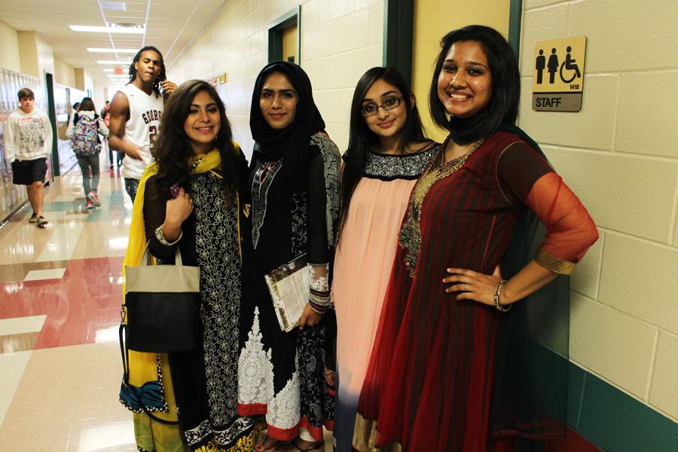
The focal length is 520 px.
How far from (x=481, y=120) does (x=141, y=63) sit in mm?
2471

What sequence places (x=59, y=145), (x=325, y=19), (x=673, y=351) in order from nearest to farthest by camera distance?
(x=673, y=351), (x=325, y=19), (x=59, y=145)

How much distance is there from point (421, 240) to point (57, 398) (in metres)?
2.20

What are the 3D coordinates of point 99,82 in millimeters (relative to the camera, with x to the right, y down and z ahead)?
(-13072, -7843, 28625)

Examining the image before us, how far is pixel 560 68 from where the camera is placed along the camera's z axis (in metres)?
1.54

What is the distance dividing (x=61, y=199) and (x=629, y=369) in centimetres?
906

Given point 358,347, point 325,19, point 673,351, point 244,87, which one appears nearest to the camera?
point 673,351

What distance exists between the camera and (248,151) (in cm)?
700

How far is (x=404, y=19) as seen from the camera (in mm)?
2844

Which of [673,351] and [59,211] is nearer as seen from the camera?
[673,351]

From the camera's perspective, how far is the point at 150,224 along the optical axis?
199 cm

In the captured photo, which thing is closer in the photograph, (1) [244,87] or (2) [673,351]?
(2) [673,351]

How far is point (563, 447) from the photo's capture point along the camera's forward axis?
150cm

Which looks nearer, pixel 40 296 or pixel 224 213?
pixel 224 213

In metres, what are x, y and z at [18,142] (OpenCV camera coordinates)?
(-3.89, -1.02, 6.35)

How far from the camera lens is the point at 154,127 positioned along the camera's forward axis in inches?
127

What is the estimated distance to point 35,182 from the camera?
6.56 metres

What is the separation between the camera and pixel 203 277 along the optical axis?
2039 mm

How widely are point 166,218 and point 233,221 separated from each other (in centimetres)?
27

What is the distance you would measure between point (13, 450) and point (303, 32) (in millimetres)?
3426

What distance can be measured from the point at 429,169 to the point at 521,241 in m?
0.36

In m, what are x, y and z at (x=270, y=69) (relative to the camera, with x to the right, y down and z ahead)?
(-0.25, -0.58, 1.94)

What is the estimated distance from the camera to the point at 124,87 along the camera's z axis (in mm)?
3311
